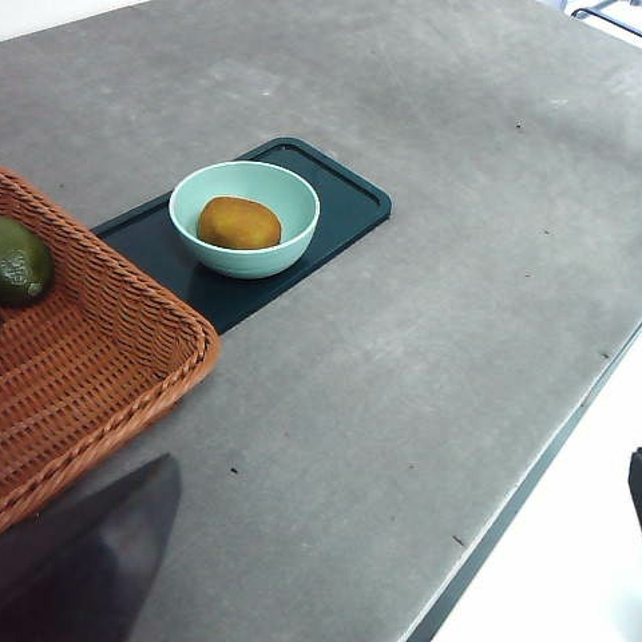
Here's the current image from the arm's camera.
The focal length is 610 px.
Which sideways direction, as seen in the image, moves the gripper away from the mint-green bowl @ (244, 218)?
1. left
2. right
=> 2
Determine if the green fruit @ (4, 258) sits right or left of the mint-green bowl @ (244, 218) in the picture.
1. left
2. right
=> 1
